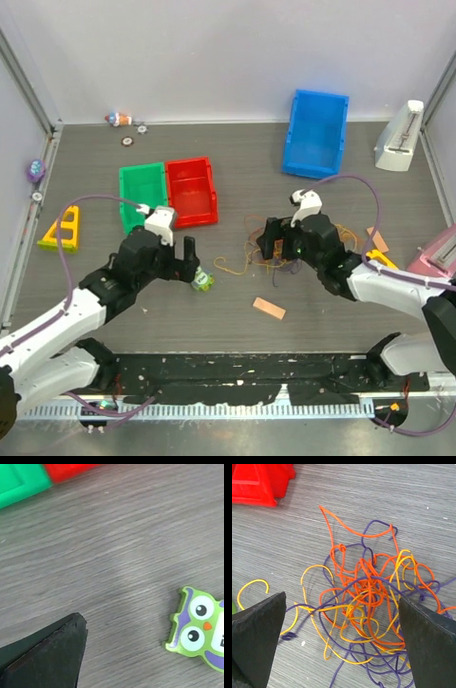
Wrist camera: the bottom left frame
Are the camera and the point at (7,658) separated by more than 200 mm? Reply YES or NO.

NO.

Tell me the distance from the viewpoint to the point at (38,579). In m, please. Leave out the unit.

0.242

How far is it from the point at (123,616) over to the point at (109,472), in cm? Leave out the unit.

11.2

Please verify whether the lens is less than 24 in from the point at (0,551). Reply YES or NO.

YES.

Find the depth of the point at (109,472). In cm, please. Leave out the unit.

25.1

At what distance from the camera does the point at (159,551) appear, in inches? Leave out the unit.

9.5

